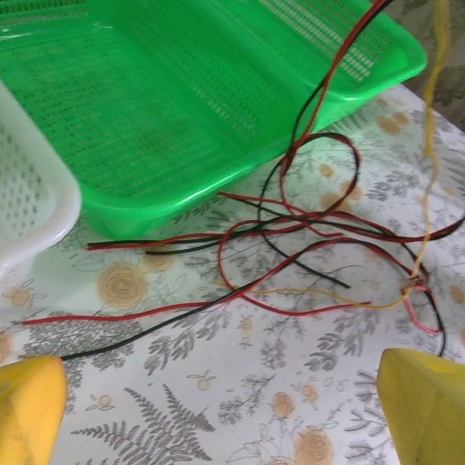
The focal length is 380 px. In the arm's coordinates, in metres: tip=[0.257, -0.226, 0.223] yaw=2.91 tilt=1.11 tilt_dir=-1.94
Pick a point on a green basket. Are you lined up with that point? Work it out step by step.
Green basket: pixel (163, 99)
Spot straight below the gripper: (142, 460)
Offset right in the picture ≈ -0.016 m, ignoring height (the point only appears right of the landing spot because of the viewpoint)
Offset up in the picture ≈ 0.371 m
Picture right, in the arm's axes = (cos(yaw), sin(yaw)) = (cos(2.91), sin(2.91)) = (-0.973, 0.230)
Picture up, in the arm's axes = (-sin(yaw), cos(yaw)) = (-0.230, -0.973)
Move = offset right × picture right + offset up × picture up = -0.016 × (-0.973, 0.230) + 0.371 × (-0.230, -0.973) = (-0.070, -0.365) m
Goal = tip + move = (0.257, -0.226) + (-0.070, -0.365) = (0.187, -0.591) m
Length of the move = √((-0.070)² + (-0.365)²) = 0.372 m
Lined up (within 0.02 m)? 0.372 ≥ 0.02, so no
